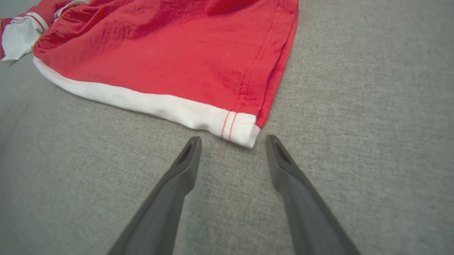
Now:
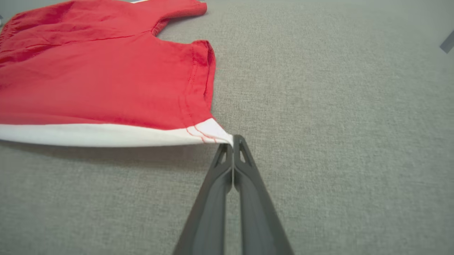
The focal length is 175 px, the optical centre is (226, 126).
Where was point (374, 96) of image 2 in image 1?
out of view
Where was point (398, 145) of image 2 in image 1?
out of view
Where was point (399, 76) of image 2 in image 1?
out of view
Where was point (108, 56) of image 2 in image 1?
[238, 46]
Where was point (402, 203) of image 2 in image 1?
out of view
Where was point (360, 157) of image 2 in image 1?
out of view
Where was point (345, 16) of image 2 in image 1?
out of view
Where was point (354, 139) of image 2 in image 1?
out of view
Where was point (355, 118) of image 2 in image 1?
out of view
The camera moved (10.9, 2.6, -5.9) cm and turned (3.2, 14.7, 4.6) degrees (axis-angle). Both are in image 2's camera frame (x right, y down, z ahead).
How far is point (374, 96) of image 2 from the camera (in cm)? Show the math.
Same point in image 1: out of view, so can't triangulate
Depth by eye: about 16.9 cm
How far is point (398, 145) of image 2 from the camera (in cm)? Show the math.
Same point in image 1: out of view, so can't triangulate
Depth by eye: about 13.8 cm
